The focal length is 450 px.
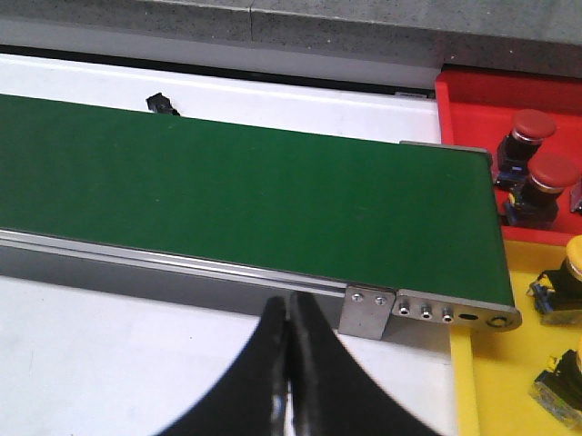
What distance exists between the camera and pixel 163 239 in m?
0.323

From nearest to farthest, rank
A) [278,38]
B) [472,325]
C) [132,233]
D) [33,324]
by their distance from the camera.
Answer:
[472,325] → [132,233] → [33,324] → [278,38]

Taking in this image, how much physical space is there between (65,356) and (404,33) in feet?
1.459

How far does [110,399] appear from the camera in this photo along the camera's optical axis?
0.317m

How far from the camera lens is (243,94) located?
1.830 feet

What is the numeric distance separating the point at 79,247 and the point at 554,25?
1.698ft

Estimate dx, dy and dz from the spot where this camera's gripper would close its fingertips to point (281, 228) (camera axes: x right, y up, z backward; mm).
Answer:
(-8, 16, -214)

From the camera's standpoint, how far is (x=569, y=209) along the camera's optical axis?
43.4 centimetres

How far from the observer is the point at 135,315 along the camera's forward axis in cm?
36.0

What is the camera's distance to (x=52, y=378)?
0.326 meters

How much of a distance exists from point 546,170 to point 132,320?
1.150 ft

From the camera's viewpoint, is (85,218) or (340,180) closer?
(85,218)

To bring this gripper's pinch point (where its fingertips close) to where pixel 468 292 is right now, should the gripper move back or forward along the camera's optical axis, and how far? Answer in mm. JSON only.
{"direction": "forward", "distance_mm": 182}

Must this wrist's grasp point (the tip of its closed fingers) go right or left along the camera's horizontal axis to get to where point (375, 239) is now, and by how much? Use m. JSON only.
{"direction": "right", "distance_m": 0.060}

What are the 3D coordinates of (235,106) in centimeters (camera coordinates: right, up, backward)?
(-6.4, 12.1, -54.0)

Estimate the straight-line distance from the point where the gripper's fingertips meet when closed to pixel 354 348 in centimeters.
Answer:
24.6

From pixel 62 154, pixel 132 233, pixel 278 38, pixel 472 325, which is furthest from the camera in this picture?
pixel 278 38

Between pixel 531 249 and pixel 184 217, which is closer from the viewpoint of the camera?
pixel 184 217

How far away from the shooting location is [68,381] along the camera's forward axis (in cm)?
32.5

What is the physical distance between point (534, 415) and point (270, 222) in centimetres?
22.7

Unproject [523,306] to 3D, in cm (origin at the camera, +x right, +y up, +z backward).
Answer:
(19.1, -8.0, -36.6)

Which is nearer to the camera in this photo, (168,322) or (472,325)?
(472,325)

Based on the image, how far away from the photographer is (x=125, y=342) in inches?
13.56

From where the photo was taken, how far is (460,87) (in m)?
0.531

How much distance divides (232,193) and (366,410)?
11.61 inches

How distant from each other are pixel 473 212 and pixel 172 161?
24.4 centimetres

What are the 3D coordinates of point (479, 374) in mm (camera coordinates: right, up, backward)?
(140, -122, -329)
